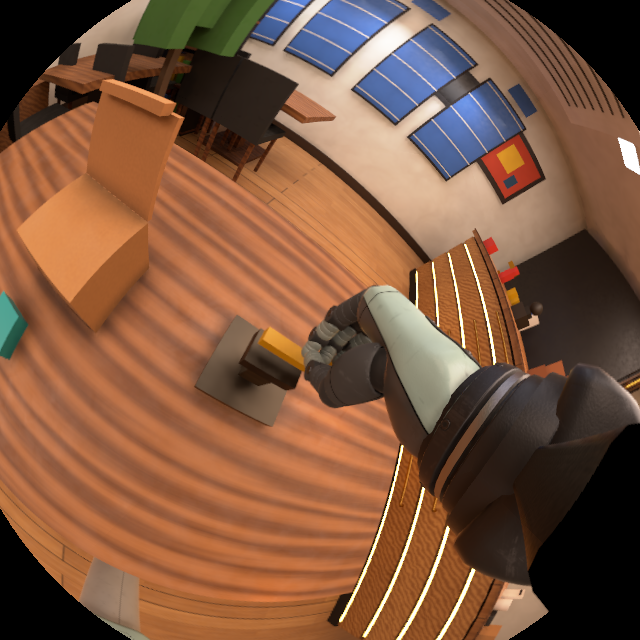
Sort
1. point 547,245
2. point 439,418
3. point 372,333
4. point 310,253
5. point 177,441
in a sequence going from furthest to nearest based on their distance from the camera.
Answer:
point 547,245 → point 310,253 → point 177,441 → point 372,333 → point 439,418

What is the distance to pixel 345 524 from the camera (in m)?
0.320

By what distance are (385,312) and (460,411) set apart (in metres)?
0.064

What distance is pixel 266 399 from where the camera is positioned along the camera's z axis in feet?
1.045

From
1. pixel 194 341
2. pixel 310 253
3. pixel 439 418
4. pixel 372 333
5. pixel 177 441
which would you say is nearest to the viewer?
pixel 439 418

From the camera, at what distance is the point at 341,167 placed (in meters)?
2.529

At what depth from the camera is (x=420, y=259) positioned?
322.7 centimetres

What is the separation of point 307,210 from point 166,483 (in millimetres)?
2112

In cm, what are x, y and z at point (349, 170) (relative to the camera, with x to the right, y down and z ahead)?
(39.8, -201.6, 253.5)

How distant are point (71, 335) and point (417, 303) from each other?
2.529 m

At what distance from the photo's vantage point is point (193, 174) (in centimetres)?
39.5

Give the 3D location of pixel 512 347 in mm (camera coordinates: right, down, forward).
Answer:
(1281, 183, 1094)

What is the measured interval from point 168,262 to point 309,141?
10.004ft

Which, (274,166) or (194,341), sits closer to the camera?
(194,341)

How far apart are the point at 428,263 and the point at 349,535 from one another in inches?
108.92

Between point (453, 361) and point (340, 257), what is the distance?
1944mm

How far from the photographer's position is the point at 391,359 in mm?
88

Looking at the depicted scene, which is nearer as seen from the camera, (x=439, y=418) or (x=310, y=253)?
(x=439, y=418)

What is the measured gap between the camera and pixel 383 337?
0.101 metres

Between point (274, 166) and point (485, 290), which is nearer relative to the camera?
point (485, 290)

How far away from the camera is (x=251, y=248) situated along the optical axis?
1.408 feet

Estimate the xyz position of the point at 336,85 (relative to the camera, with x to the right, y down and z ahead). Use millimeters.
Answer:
(197, -2804, 1610)

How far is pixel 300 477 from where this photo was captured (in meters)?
0.320
